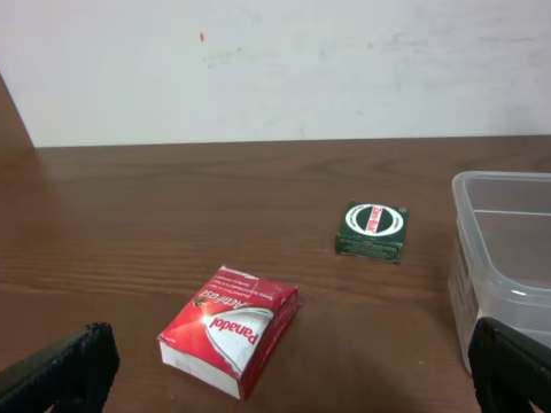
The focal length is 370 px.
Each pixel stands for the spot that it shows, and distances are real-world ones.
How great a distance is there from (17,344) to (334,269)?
279mm

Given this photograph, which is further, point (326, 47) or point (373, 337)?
point (326, 47)

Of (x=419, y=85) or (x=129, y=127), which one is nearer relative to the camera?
(x=419, y=85)

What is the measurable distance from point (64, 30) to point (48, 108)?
5.74 inches

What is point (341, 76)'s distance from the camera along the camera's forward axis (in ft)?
1.814

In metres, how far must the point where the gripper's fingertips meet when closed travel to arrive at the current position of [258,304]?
0.183

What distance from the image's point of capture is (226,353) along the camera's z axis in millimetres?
244

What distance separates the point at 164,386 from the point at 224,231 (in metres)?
0.188

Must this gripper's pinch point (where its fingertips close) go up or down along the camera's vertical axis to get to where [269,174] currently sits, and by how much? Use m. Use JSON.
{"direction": "up", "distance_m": 0.078}

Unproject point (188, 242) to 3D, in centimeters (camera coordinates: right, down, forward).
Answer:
(-9.5, 4.0, 41.1)

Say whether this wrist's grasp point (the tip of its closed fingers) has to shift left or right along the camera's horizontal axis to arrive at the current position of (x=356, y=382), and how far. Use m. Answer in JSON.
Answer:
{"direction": "right", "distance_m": 0.055}

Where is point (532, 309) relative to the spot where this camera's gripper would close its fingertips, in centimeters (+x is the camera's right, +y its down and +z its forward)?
(13.6, 2.1, 9.9)

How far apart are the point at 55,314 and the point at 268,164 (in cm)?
33.0

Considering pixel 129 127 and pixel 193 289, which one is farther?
pixel 129 127

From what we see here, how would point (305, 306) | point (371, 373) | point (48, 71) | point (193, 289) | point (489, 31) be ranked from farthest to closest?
point (48, 71)
point (489, 31)
point (193, 289)
point (305, 306)
point (371, 373)

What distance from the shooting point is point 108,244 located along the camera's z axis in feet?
1.382

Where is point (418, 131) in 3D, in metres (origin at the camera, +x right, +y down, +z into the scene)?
(0.225, -0.118, 0.581)

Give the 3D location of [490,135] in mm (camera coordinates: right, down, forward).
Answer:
(334, -110, 568)

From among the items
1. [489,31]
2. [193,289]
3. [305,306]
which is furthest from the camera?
[489,31]

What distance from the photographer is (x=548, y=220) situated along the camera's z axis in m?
0.296

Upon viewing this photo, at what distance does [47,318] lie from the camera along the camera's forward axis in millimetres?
334

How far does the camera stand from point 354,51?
1.744ft

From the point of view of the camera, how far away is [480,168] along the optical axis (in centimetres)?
48.8

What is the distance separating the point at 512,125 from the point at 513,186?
33.5 centimetres

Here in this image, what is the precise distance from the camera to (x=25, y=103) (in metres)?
0.660

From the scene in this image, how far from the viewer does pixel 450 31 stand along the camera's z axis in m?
0.499

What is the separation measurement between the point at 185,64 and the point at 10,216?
324 mm
